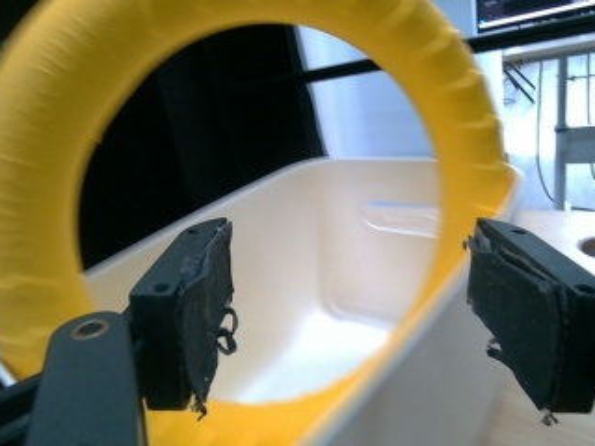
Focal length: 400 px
Prompt: What's the spatial distance between the point at (367,36) and the white bin seen at (313,270) (centimeters)?
Response: 21.8

Prompt: The point at (71,348) and the point at (318,368): how much farther off is the second one (centimeters)?
Response: 26.2

Prompt: Work out how far the white bin seen at (313,270) is from the camera's viewpoint. Measure in centimeters.
Response: 36.6

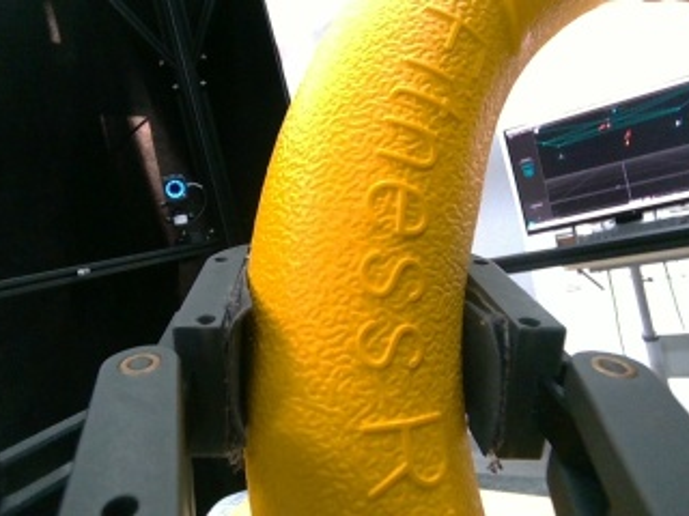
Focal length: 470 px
Prompt: What's the spatial distance between the point at (91,351) and the point at (427,293) (centimeters)?
Response: 131.0

Prompt: The point at (315,491) and the point at (197,183): how much farther off is the second one (centimeters)?
Response: 139.4

Prompt: Work out how far the point at (375,269) is from the camera's viewpoint. Measure in centimeters.
Response: 7.6

